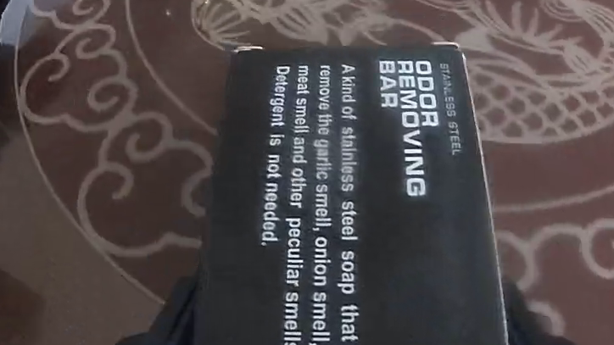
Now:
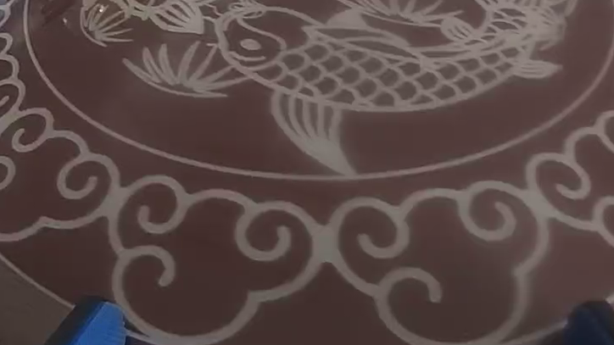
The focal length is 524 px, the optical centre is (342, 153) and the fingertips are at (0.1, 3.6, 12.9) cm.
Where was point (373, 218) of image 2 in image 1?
[506, 252]
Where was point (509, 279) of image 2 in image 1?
out of view
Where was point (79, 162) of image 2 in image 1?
[205, 176]
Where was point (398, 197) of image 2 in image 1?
[528, 232]
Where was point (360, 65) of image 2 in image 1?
[489, 91]
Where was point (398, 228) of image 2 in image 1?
[527, 263]
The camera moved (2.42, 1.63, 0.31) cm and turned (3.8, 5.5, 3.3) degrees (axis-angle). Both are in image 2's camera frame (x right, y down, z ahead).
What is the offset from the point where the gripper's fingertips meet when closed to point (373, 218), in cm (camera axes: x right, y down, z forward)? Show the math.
Match in image 1: (506, 252)
Lens distortion: too large to triangulate
Estimated depth ≈ 12.9 cm
Right of the camera = (x - centre x) * depth / focal length = (373 - 342) * 12.9 / 524 = 0.8 cm
Down from the camera = (y - centre y) * depth / focal length = (218 - 153) * 12.9 / 524 = 1.6 cm
Offset = (right, down, depth) - fingertips = (0.8, 1.6, 12.9) - (0.1, 3.6, 12.9) = (0.7, -2.0, 0.0) cm
Is that point where the fingertips would close? no
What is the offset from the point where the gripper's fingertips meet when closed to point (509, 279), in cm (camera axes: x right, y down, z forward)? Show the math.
Match in image 1: out of view, so can't triangulate
Estimated depth ≈ 12.0 cm
Right of the camera ≈ 4.1 cm
Down from the camera ≈ 3.0 cm
Offset = (right, down, depth) - fingertips = (4.1, 3.0, 12.0) - (0.1, 3.6, 12.9) = (4.0, -0.6, -0.9) cm
Is that point where the fingertips would close? maybe
